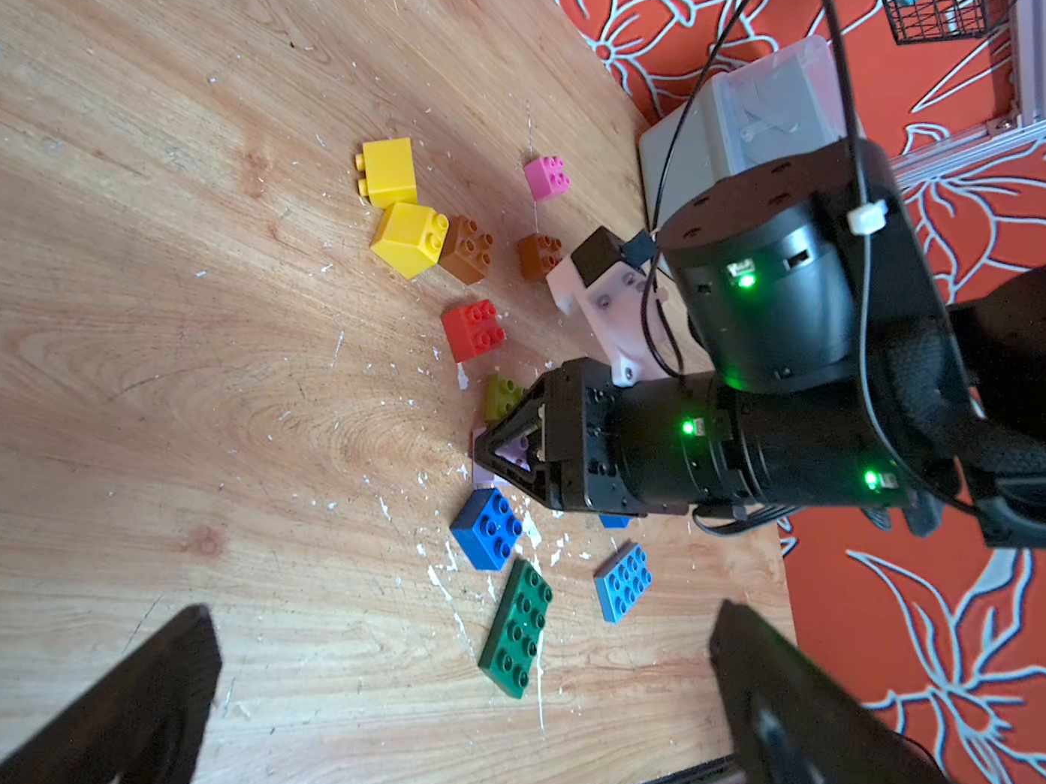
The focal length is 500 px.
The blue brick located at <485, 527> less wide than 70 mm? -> Yes
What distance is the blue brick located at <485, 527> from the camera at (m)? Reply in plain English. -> Along the camera's viewing axis, the blue brick located at <485, 527> is 0.293 m out.
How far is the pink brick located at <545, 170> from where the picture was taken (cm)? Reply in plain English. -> The pink brick located at <545, 170> sits 44.4 cm from the camera.
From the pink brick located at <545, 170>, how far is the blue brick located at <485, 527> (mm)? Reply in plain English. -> A straight line from the pink brick located at <545, 170> to the blue brick located at <485, 527> would be 292 mm long.
